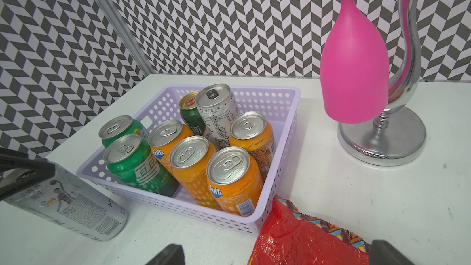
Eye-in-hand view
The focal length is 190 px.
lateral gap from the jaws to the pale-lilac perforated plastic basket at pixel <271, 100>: right by 1.6 cm
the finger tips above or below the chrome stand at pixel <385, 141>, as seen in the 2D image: below
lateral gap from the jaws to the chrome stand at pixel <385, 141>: right by 20.3 cm
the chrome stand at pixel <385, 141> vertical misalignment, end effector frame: down by 6.5 cm
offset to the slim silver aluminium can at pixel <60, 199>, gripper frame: left by 25.4 cm, then down by 8.3 cm, then forward by 11.8 cm
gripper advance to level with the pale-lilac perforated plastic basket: 32.2 cm
